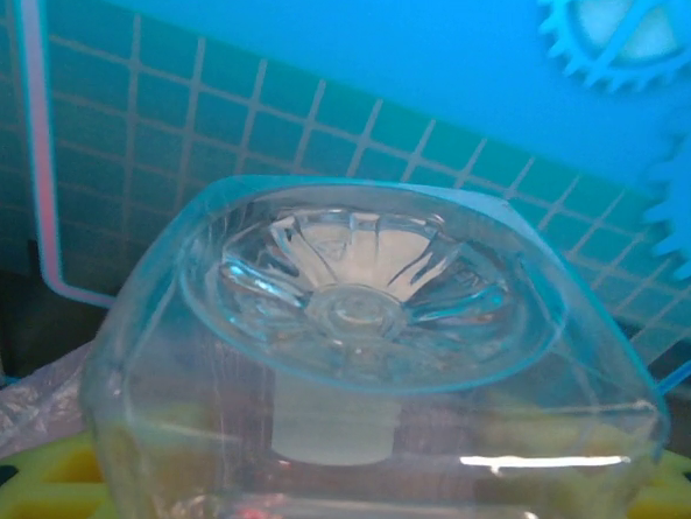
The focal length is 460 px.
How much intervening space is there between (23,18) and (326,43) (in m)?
0.176

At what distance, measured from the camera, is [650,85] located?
0.276 m

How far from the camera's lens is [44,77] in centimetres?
27.7

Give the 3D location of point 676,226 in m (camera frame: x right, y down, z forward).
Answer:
(0.247, -0.024, 0.340)

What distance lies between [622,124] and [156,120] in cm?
30.3

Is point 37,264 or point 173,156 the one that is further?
point 37,264

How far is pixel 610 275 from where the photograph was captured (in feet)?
1.215

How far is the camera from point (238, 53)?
10.54 inches

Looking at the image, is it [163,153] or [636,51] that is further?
[163,153]

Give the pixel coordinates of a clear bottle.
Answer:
(361, 302)

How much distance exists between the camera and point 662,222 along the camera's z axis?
13.27 inches

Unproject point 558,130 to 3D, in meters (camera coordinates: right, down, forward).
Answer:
(0.139, -0.084, 0.295)

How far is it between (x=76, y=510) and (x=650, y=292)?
0.434 metres

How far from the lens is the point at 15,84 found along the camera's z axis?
0.280m

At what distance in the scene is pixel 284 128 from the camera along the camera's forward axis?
298mm

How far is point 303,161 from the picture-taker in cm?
31.2

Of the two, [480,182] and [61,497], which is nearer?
[61,497]

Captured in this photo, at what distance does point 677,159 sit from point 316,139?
0.244m
